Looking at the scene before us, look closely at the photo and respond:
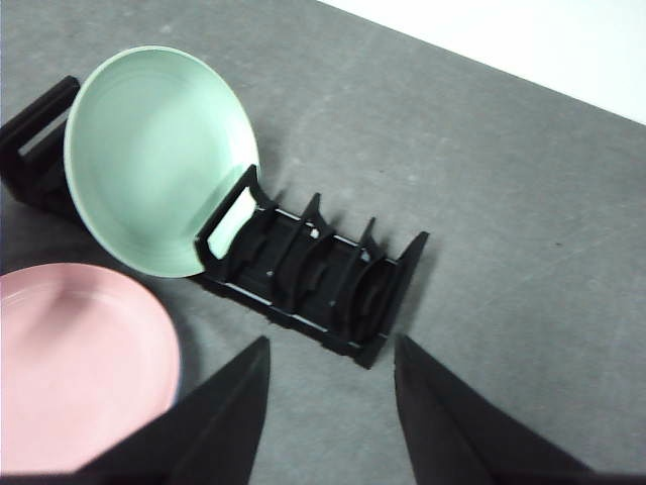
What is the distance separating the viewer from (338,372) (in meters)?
0.422

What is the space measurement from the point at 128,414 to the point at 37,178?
25.4 centimetres

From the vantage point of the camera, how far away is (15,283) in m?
0.405

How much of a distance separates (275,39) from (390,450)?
1.872ft

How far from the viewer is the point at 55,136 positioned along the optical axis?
1.539ft

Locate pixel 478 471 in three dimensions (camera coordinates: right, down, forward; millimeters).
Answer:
(22, 34, 67)

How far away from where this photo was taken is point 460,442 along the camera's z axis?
0.240 feet

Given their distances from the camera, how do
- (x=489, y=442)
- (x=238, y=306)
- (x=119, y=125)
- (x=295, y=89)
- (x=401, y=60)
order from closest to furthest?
(x=489, y=442), (x=119, y=125), (x=238, y=306), (x=295, y=89), (x=401, y=60)

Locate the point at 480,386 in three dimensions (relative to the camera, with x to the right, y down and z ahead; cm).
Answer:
(14.2, 13.8, 43.2)

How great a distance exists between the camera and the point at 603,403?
1.442 ft

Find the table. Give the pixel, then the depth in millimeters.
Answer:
(485, 182), 576 millimeters

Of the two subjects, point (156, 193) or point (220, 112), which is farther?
point (220, 112)

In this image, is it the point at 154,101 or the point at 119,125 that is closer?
the point at 119,125

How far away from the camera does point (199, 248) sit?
0.401m

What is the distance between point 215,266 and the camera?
1.417 ft

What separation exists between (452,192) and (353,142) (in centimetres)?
14.0

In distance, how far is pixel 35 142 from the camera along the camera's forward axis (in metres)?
0.509

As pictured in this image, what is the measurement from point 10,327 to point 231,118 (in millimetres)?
276
